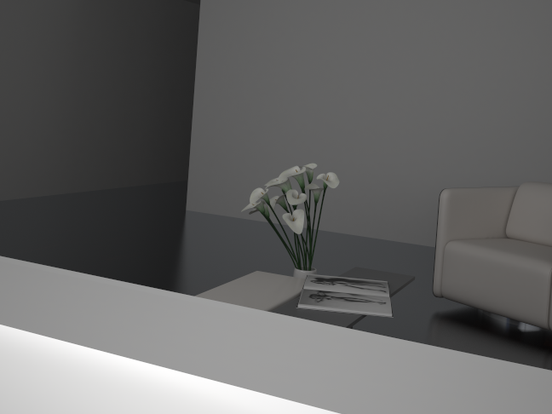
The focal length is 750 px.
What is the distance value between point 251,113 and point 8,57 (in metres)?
2.27

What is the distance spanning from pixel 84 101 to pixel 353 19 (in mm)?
3086

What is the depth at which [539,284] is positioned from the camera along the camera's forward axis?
3.73 m

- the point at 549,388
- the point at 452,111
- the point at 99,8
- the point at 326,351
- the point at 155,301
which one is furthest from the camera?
the point at 99,8

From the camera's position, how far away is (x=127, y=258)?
4932 mm

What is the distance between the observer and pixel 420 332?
376 cm

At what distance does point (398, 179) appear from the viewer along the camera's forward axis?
244 inches

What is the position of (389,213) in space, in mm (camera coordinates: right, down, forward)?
(944, 49, 6269)

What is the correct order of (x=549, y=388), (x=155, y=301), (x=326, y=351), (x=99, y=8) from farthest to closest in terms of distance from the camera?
(x=99, y=8)
(x=155, y=301)
(x=326, y=351)
(x=549, y=388)

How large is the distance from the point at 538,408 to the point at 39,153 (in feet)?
24.1

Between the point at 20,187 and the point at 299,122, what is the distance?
2.74 metres

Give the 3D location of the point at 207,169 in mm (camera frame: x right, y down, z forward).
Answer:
(-640, -349, 7021)

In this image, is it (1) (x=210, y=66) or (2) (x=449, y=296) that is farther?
(1) (x=210, y=66)

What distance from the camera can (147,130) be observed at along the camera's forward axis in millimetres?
8788

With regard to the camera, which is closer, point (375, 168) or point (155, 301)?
point (155, 301)

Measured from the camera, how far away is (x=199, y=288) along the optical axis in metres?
4.31

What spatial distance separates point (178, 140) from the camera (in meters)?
9.38

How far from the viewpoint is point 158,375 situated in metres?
0.39

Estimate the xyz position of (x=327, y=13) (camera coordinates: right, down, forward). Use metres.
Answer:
(0.45, -1.67, 6.34)

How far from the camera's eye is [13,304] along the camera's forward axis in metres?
0.47

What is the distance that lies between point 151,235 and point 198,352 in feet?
17.9

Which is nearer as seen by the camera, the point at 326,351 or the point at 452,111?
the point at 326,351

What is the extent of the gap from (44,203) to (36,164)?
497 millimetres
